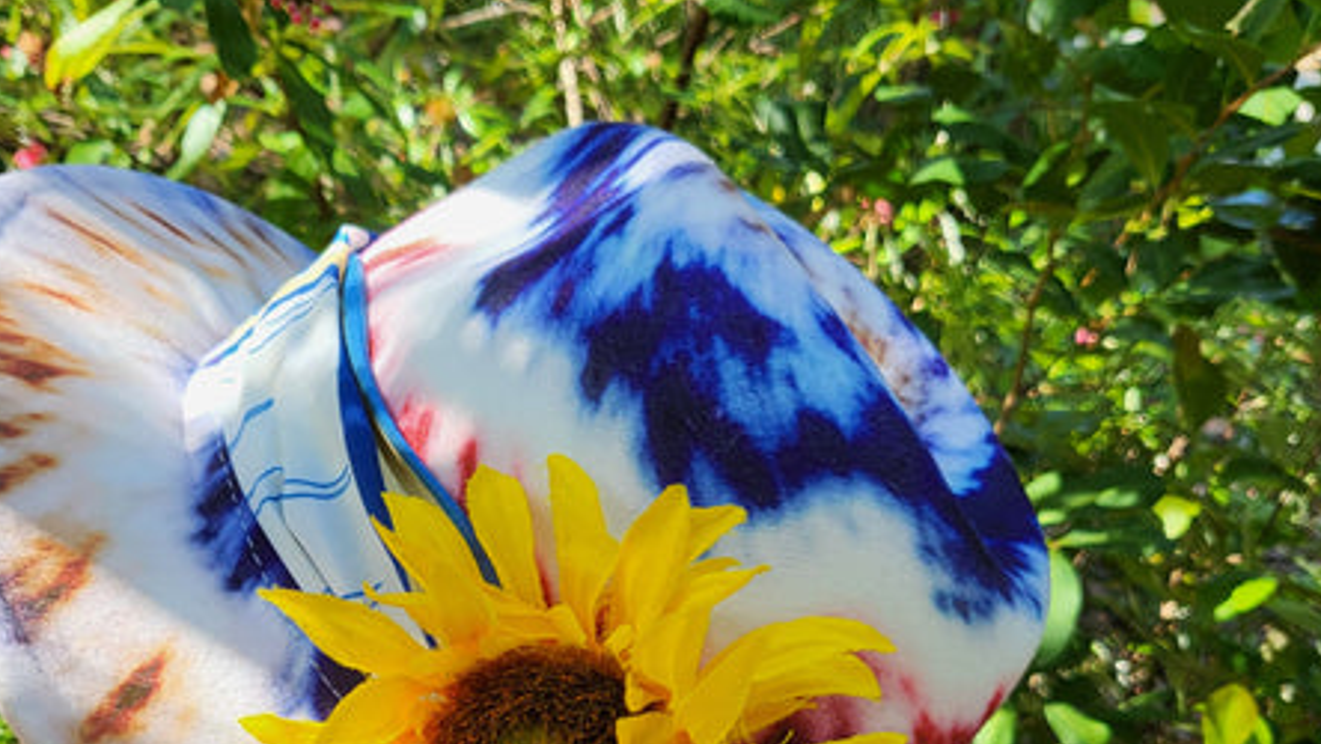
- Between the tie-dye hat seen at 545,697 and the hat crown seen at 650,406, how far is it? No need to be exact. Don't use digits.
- Seventy-seven millimetres.
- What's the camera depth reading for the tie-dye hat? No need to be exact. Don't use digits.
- Four hundred twenty-eight millimetres.
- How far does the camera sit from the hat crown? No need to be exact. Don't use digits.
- Four hundred fifty millimetres.
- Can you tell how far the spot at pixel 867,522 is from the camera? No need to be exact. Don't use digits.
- Four hundred fifty millimetres.
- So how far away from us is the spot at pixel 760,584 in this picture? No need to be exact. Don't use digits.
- Four hundred forty-four millimetres.
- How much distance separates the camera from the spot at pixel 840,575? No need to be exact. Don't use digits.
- Four hundred forty-eight millimetres.
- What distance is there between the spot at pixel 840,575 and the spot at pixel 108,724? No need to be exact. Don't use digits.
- One hundred eighty-two millimetres.
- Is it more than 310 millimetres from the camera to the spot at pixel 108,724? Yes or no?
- Yes.
